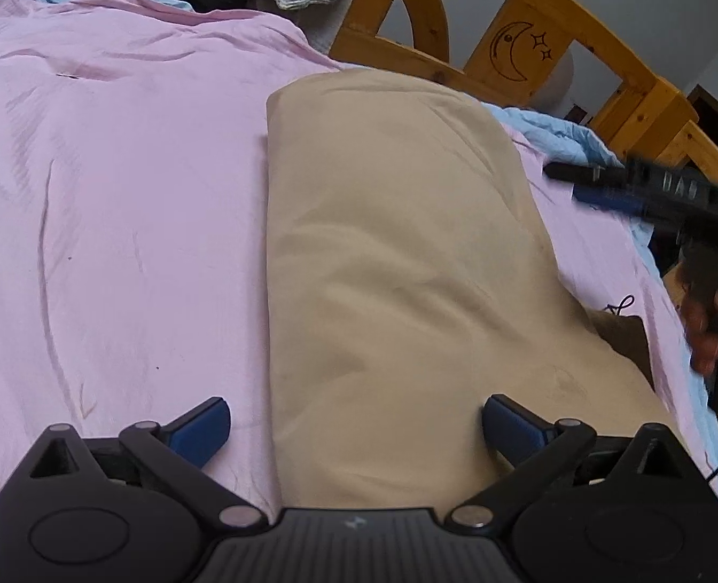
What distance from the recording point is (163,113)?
0.789 ft

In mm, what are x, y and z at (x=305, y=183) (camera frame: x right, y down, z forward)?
(-26, -52, 186)

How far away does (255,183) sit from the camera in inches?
9.40

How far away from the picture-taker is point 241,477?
5.76 inches

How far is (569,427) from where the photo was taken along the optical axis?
9.0 cm

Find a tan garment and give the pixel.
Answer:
[396,277]

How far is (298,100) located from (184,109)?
3.98 inches

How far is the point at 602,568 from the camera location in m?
0.039

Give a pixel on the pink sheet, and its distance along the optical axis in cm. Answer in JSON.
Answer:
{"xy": [85, 213], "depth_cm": 17.7}

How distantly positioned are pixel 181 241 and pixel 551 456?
0.191 meters

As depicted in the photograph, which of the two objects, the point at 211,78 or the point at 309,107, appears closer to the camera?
the point at 309,107

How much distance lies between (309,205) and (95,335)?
0.378ft

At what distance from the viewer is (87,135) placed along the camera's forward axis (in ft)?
0.667

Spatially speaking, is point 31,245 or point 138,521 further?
point 31,245

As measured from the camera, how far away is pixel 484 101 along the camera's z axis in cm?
53.8

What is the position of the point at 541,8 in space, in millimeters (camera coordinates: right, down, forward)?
(254, -399, 409)

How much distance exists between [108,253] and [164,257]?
3.0 cm

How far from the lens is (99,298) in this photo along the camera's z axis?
15.8 cm
